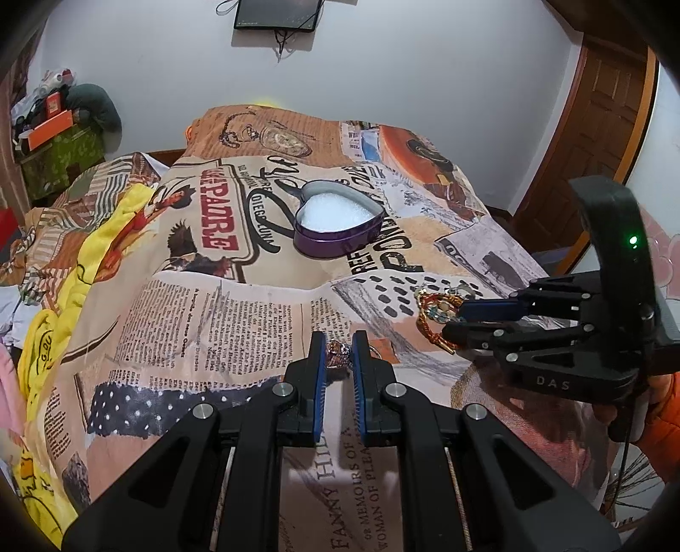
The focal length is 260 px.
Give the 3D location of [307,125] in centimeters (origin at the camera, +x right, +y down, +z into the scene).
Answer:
(-9.7, -43.7, 67.7)

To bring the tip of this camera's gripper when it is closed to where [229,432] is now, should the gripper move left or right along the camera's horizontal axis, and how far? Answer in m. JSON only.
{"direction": "left", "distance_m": 0.033}

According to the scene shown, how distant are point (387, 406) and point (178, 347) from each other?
15.2 centimetres

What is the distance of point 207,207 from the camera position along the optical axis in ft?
0.888

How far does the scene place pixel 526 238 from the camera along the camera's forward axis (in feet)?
5.860

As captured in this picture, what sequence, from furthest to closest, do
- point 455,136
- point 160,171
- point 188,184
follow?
1. point 455,136
2. point 160,171
3. point 188,184

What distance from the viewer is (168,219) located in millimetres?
257

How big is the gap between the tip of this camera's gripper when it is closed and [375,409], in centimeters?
5.8

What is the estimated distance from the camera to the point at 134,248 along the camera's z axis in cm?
23.6

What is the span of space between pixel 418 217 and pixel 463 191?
406 millimetres

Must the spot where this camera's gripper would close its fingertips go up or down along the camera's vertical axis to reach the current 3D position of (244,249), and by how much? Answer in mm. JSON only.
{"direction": "up", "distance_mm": 60}

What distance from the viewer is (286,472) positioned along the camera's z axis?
10.4 centimetres

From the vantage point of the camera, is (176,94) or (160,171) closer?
(160,171)

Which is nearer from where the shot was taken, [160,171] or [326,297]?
[326,297]

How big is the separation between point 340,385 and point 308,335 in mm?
54

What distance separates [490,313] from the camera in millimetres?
180

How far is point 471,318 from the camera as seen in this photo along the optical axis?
0.630 ft

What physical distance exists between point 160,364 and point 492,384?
22.6 cm

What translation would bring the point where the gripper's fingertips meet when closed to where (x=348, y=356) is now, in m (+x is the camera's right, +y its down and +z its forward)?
(0.005, 0.010, 0.005)

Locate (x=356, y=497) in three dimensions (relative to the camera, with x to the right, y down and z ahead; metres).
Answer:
(0.008, 0.115, 0.097)

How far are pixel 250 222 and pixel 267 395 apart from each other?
24.6 cm

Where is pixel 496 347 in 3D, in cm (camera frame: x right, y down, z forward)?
(9.5, 4.5, 13.5)

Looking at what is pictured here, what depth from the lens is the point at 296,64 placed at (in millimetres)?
1013

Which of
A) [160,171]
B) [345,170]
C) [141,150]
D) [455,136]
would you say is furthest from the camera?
[455,136]

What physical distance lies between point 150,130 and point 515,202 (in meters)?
2.792

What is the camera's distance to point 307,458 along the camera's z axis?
0.109 m
